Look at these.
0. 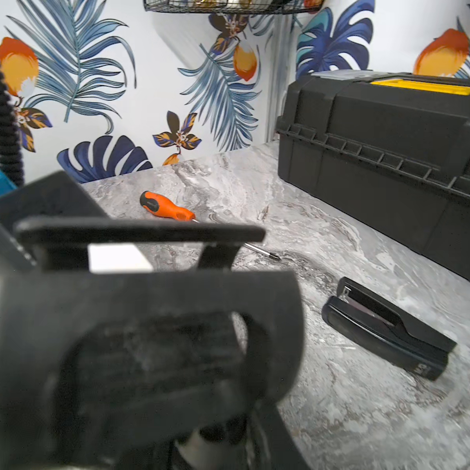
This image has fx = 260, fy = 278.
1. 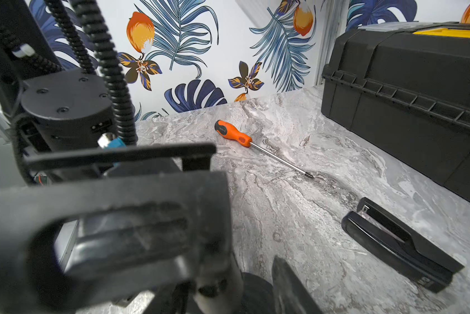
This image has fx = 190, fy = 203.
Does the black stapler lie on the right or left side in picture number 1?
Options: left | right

right

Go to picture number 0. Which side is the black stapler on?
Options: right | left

right

